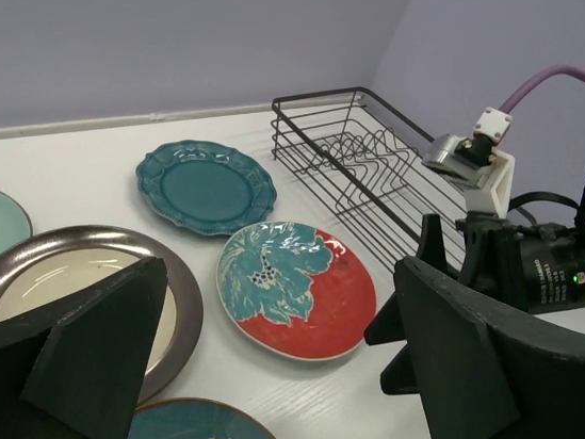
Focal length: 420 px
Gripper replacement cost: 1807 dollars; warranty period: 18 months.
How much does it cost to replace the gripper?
Replacing the gripper costs 1807 dollars.
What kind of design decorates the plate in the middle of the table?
It has a large teal flower with leafy petals on a red background.
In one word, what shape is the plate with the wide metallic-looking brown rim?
Round
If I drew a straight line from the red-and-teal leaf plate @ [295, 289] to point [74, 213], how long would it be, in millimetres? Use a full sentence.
Measured in 3D, the distance from the red-and-teal leaf plate @ [295, 289] to point [74, 213] is 299 mm.
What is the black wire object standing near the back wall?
It is a dish rack.
